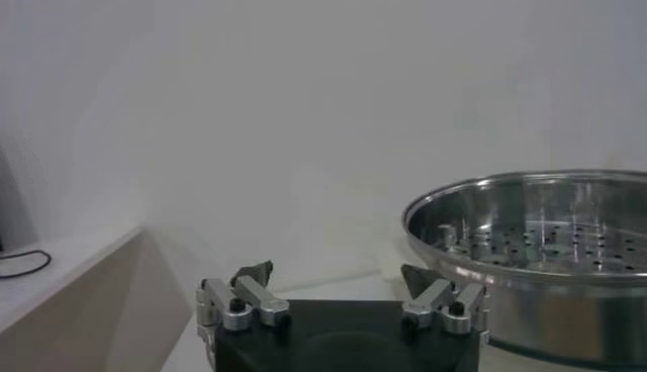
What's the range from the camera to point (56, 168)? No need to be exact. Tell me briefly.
About 64cm.
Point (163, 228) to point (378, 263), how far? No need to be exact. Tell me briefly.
approx 45cm
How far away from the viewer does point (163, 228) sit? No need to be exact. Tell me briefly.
Depth: 68cm.
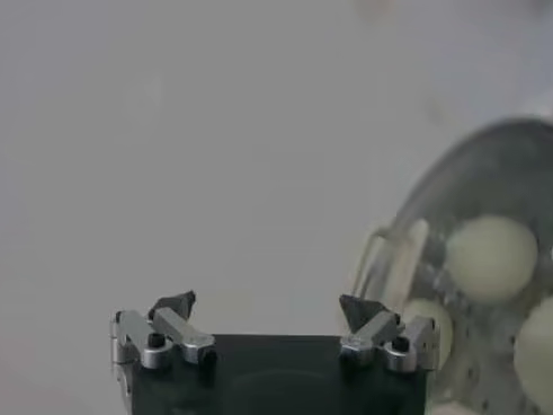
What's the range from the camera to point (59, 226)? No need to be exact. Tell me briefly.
About 59cm.
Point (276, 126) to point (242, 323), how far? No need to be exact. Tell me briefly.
approx 34cm
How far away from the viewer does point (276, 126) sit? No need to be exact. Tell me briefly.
Depth: 65cm.
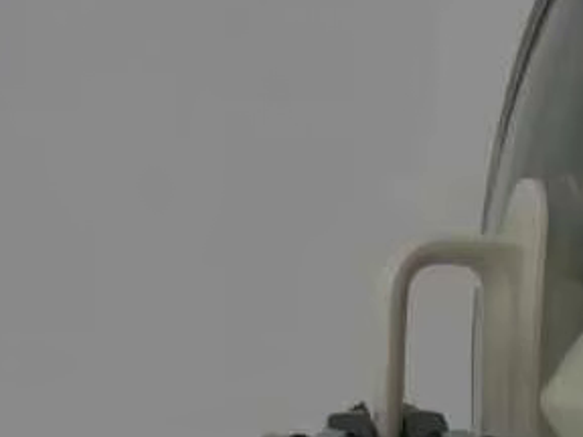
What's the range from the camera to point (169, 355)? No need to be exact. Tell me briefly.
About 51cm.
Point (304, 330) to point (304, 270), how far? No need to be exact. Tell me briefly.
approx 5cm
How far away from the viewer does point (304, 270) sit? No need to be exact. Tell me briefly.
Depth: 50cm.
